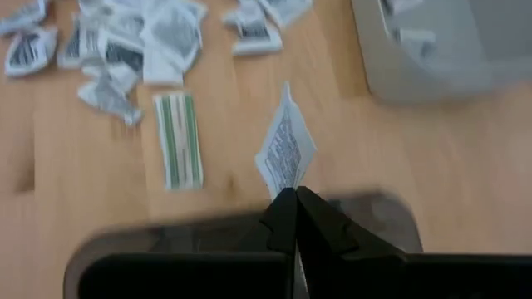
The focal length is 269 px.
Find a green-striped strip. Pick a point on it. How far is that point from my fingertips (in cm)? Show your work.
Where the fingertips would meet: pixel (294, 195), depth ≈ 10.9 cm
Green-striped strip: pixel (179, 137), depth ≈ 24.4 cm
Forward = object depth - fingertip depth = 24.4 - 10.9 = 13.5 cm
Right of the fingertips ≈ -9.1 cm
Down from the fingertips ≈ -3.0 cm
Straight-line distance = √(forward² + right² + down²) = √(13.5² + (-9.1)² + (-3.0)²) = 16.6 cm
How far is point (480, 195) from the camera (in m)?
0.239
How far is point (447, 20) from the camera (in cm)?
27.3
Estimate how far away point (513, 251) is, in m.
0.230
